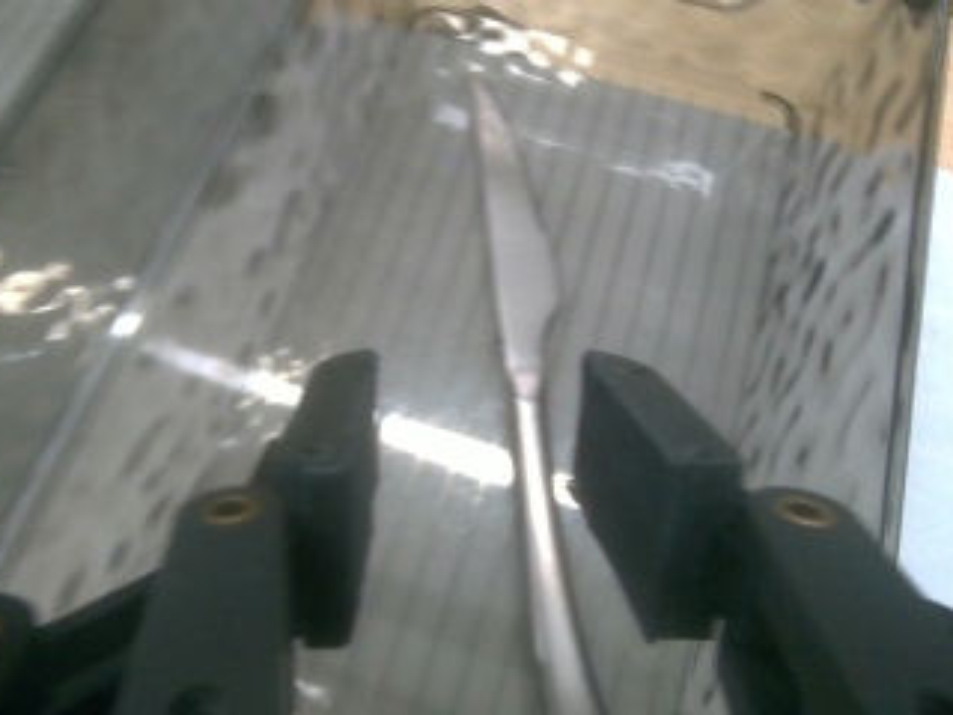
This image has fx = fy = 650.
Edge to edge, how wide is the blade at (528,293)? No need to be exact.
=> 2 centimetres
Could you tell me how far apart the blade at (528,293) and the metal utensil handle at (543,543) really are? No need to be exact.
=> 8 centimetres
